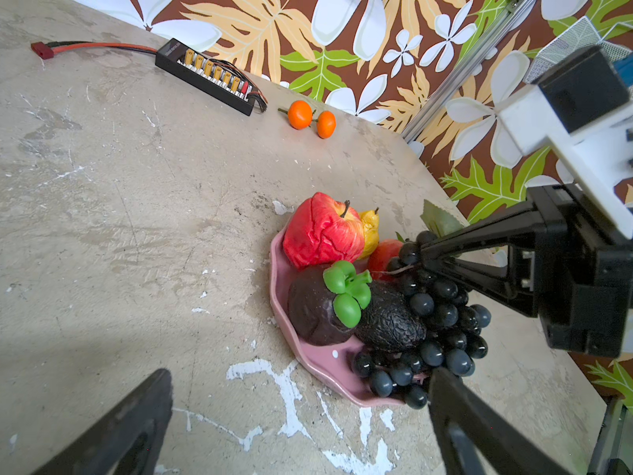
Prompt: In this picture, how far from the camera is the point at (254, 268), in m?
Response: 0.250

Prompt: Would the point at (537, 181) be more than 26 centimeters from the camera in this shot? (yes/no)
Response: Yes

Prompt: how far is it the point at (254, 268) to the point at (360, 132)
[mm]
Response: 493

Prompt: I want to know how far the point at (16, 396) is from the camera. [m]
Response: 0.126

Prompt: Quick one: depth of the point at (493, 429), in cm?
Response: 7.1

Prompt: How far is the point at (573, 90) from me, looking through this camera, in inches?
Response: 5.5

